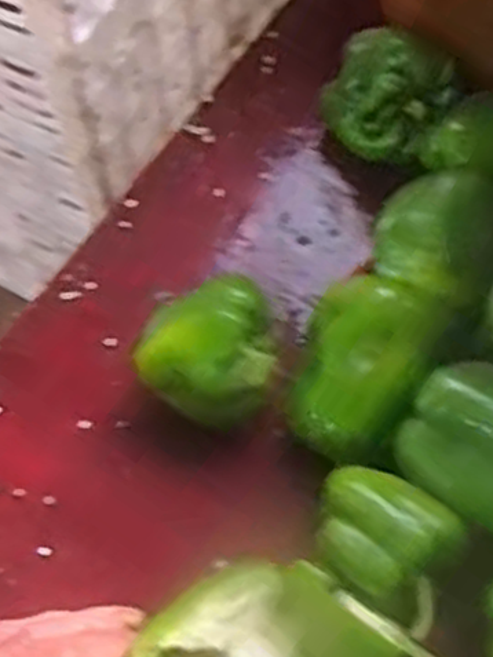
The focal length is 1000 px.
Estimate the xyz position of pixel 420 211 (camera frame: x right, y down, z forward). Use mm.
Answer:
(93, -62, 544)

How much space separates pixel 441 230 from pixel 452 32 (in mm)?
130

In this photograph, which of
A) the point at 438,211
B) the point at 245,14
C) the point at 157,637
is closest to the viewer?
the point at 157,637

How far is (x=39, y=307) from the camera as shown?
1.966 feet

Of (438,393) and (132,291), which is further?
(132,291)

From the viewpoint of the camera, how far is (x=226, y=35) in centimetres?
71.3

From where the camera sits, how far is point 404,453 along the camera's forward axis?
488mm

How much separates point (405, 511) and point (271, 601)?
0.075 m

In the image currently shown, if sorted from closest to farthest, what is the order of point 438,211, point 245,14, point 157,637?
point 157,637, point 438,211, point 245,14

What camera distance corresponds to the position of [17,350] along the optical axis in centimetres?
58.0

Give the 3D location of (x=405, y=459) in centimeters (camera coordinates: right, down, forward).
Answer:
(7.8, 6.4, 48.6)

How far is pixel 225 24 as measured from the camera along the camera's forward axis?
2.315ft

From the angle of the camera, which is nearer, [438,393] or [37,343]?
[438,393]

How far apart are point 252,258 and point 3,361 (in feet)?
0.529

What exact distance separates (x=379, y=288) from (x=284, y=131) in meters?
0.200

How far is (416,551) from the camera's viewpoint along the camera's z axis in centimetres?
45.2

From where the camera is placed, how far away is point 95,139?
617 mm

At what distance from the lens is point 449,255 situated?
545 mm

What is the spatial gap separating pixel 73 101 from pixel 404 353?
0.240 metres

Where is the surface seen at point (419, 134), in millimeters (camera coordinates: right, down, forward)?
(102, -114, 604)

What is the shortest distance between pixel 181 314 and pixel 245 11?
0.964 ft

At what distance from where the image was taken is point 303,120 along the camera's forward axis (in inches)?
26.94

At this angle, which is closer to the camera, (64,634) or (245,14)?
(64,634)
